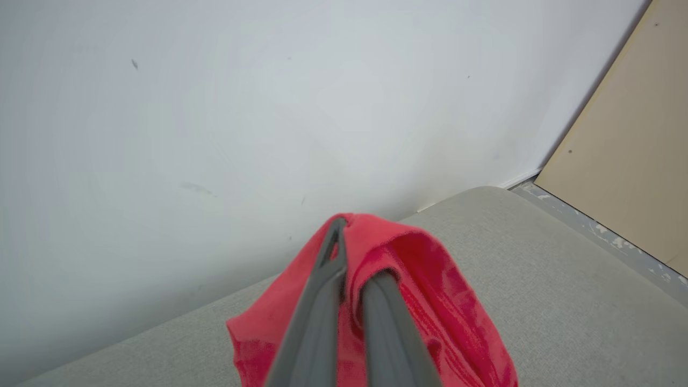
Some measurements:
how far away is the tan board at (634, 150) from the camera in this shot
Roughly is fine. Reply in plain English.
I'd say 86 cm.
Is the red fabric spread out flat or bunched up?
The red fabric is bunched up and draped in folds.
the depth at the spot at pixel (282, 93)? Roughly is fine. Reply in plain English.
The camera is 34 cm from the spot at pixel (282, 93).
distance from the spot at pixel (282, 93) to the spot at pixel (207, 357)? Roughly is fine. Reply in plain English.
The distance is about 31 cm.
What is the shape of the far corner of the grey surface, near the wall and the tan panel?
The far corner of the grey surface is rounded.
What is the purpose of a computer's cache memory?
Cache memory stores frequently used data so that the processor can access it more quickly.
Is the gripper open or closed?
Closed on the fabric
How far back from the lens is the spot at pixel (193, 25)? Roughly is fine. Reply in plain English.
That's 25 cm.
